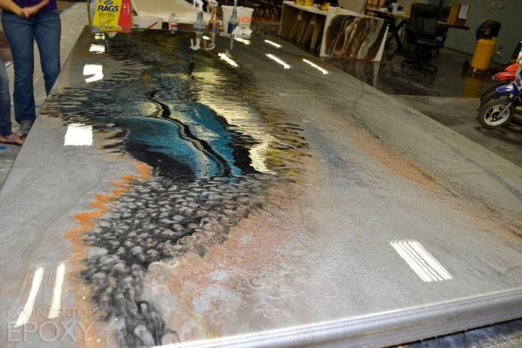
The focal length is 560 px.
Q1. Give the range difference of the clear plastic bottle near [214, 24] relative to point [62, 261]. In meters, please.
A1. 1.98 metres.

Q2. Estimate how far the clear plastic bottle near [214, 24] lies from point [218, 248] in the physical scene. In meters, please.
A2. 2.42 metres.

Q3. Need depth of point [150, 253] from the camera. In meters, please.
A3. 2.37 metres.

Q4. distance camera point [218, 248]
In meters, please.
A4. 2.41 metres.

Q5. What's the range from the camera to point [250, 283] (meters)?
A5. 2.34 metres.

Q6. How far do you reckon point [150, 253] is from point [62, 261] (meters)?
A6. 0.37 metres.

